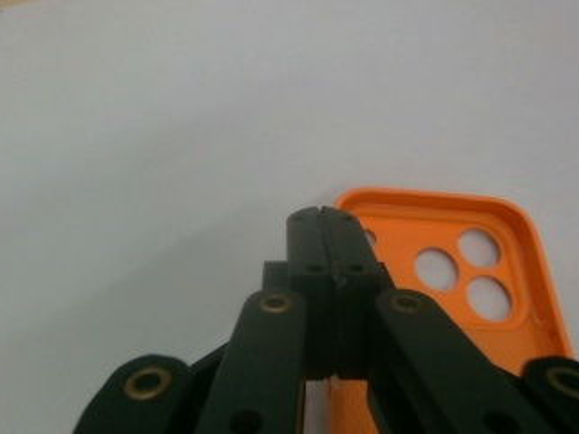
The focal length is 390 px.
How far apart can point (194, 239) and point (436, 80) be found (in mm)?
149

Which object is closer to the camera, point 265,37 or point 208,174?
point 208,174

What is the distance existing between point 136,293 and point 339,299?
8.3 centimetres

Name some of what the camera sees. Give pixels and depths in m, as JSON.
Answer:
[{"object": "orange phone case", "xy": [474, 272], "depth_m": 0.146}]

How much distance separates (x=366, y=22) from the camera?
22.1 centimetres

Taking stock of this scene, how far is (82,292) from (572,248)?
0.19 meters

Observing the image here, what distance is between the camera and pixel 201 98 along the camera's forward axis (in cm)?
17.8

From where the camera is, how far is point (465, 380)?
0.05m

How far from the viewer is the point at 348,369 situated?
76mm

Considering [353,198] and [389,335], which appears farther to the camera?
[353,198]

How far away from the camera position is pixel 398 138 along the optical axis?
0.18 metres

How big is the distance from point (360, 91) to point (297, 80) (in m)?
0.03

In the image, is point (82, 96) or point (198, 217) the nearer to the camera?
point (198, 217)

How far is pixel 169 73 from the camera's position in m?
0.18

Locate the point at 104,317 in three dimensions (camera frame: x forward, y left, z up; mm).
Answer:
(125, 60, -33)

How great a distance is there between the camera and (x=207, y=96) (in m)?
0.18

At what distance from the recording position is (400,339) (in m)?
0.06

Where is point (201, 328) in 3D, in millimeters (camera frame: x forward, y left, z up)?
(128, 29, -36)
